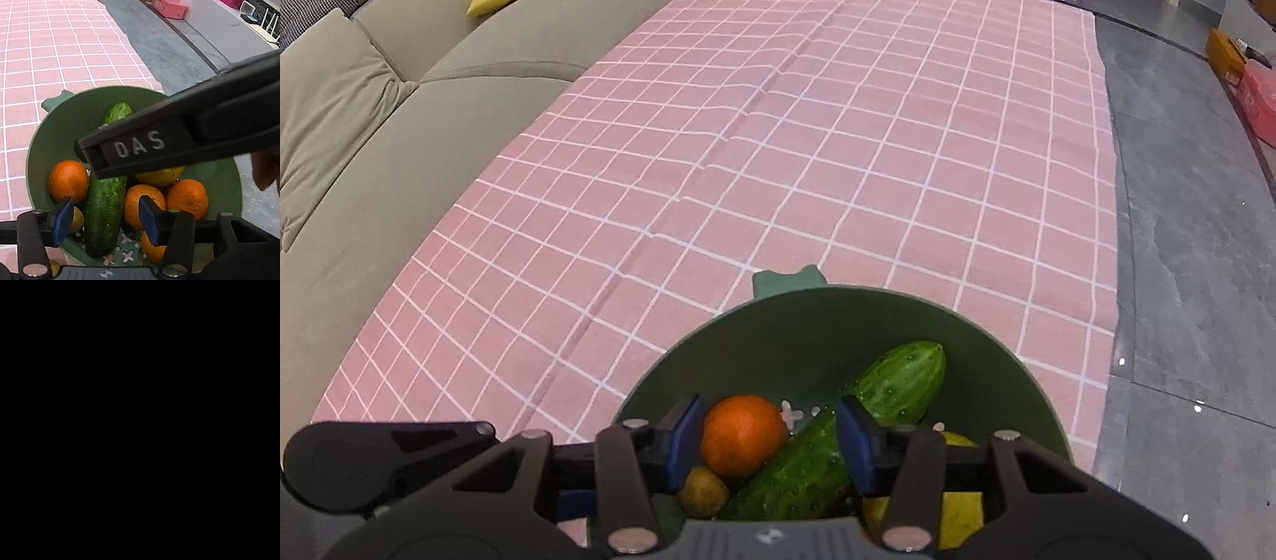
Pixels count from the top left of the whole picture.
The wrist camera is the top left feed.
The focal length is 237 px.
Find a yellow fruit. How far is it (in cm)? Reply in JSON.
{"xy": [160, 177], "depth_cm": 22.4}
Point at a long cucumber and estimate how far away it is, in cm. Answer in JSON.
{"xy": [105, 213], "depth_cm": 20.4}
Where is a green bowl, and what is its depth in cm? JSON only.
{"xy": [73, 120], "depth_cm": 23.0}
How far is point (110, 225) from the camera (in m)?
0.201
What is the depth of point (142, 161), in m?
0.082
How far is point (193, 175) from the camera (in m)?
0.255
